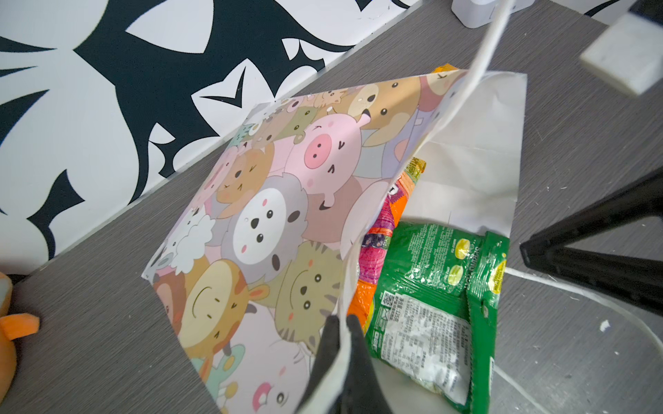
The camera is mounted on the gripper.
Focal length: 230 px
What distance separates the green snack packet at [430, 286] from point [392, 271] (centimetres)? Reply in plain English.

The vector from the green snack packet at [430, 286] to point [392, 271] has a length of 3.4 centimetres.

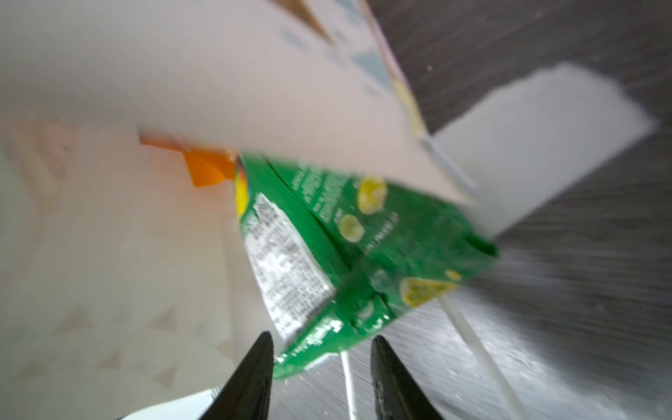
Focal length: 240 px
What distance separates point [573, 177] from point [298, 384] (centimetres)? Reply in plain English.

The vector from point [573, 177] to point [298, 384] has a length of 25.8 centimetres.

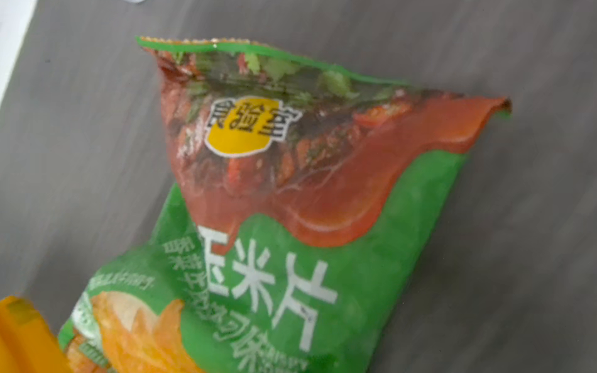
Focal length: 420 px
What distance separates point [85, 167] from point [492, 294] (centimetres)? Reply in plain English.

The vector from point [85, 167] to point [492, 294] has a length of 21.9 centimetres.

